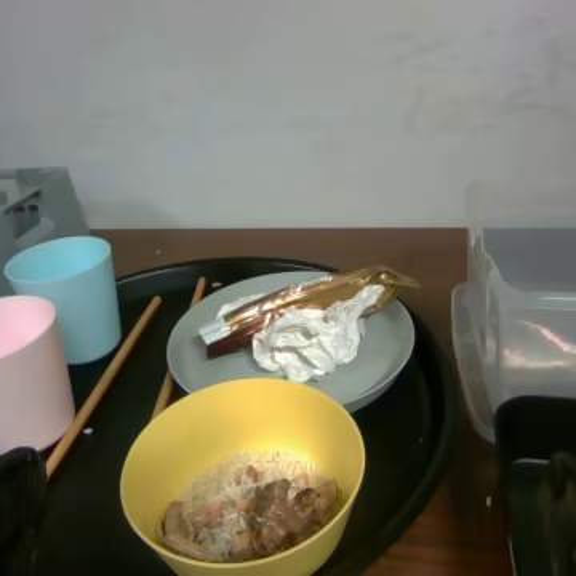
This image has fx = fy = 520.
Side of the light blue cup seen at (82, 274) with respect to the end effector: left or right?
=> Left.
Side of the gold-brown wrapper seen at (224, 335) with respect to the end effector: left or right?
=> Left.
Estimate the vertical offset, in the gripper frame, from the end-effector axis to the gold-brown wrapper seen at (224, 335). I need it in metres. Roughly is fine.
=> 0.13 metres down.
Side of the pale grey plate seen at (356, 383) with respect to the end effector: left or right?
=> Right.
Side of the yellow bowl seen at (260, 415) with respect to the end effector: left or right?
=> Left.
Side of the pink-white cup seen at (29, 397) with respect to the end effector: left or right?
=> Left.
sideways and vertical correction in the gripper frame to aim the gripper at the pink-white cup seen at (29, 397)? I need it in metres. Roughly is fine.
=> 0.16 metres left and 0.12 metres down.
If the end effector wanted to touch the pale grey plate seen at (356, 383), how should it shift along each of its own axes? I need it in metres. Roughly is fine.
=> 0.05 metres right, 0.14 metres down and 0.24 metres forward.
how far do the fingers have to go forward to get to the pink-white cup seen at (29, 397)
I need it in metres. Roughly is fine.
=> About 0.18 metres.
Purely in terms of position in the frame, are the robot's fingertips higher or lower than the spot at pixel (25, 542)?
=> Higher.
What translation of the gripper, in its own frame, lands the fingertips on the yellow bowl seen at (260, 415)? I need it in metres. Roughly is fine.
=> 0.02 metres left, 0.13 metres down and 0.18 metres forward.
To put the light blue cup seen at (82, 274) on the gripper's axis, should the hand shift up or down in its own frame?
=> Down.
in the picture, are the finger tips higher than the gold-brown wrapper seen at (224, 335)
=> No.
